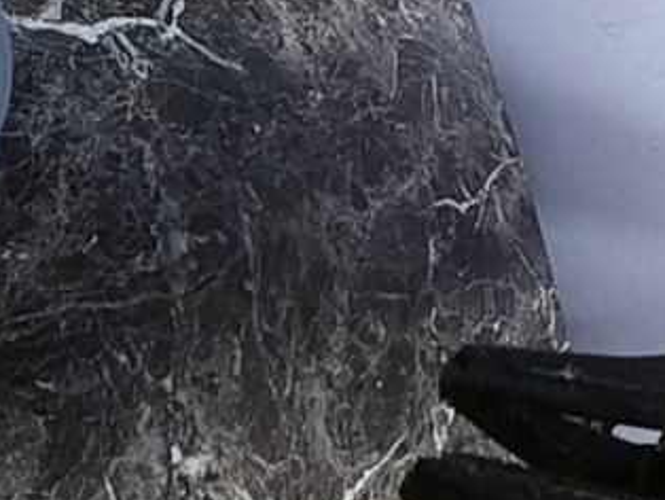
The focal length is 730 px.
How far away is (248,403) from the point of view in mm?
274

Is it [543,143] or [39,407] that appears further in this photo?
[543,143]

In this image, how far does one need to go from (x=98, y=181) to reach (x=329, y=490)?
16.3cm

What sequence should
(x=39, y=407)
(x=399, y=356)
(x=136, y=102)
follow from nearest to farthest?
1. (x=39, y=407)
2. (x=136, y=102)
3. (x=399, y=356)

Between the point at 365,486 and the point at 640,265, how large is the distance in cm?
43.6

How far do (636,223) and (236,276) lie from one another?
485 millimetres

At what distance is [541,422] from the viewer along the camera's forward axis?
0.154 m

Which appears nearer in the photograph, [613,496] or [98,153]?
[613,496]

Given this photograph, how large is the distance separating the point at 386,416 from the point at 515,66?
438mm

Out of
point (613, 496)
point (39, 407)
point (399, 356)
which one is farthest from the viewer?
point (399, 356)

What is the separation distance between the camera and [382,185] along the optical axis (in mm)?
397

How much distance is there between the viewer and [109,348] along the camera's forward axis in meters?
0.225

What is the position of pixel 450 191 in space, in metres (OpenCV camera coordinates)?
(0.077, -0.038, 0.471)

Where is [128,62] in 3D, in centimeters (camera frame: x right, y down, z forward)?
(-7.6, -7.0, 25.8)

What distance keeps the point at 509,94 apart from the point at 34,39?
53.9 cm

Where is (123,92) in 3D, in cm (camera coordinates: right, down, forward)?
(-7.6, -5.8, 25.4)

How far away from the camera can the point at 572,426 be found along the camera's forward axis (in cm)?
15.7

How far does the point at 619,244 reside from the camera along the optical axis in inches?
25.81

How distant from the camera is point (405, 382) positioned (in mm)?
373

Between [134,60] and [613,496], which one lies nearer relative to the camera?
[613,496]

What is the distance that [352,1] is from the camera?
41.9 cm

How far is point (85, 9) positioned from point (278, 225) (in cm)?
12.2

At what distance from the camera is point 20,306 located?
201 millimetres
